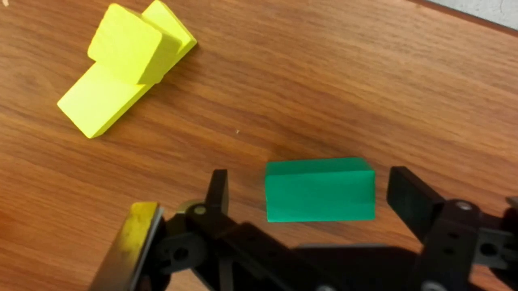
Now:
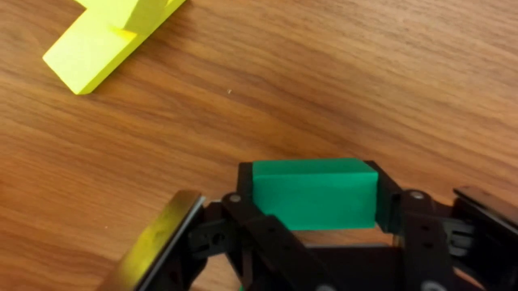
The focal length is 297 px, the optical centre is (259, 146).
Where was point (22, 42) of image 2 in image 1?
[36, 87]
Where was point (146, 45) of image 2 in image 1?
[156, 89]
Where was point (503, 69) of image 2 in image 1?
[505, 108]
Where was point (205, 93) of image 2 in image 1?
[214, 134]
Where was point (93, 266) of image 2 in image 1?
out of view
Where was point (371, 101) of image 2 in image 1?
[376, 140]
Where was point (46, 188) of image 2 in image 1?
[58, 225]
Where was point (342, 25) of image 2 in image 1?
[346, 68]
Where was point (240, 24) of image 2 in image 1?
[247, 68]
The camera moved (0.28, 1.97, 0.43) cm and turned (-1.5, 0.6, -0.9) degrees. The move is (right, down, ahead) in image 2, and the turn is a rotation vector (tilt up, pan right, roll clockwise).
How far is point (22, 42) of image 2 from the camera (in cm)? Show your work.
Match in image 1: (36, 87)
Lens distortion: small
Corrected for the turn = (36, 87) rotated by (1.5, -0.6, 0.9) degrees = (31, 75)
Shift in y = 75 - 42 = 33 px
Pixels from centre = 75 - 146 = -71 px
Depth = (focal length * move down - pixels from centre * move ahead) / shift = (297 * 1.97 - (-71) * 0.43) / 33 = (585.09 - (-30.53)) / 33 = 615.62 / 33 = 18.7 cm
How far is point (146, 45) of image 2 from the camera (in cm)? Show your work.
Match in image 1: (156, 89)
Lens distortion: small
Corrected for the turn = (156, 89) rotated by (1.5, -0.6, 0.9) degrees = (153, 79)
Shift in y = 79 - 45 = 34 px
Pixels from centre = 79 - 146 = -67 px
Depth = (focal length * move down - pixels from centre * move ahead) / shift = (297 * 1.97 - (-67) * 0.43) / 34 = (585.09 - (-28.81)) / 34 = 613.9 / 34 = 18.1 cm
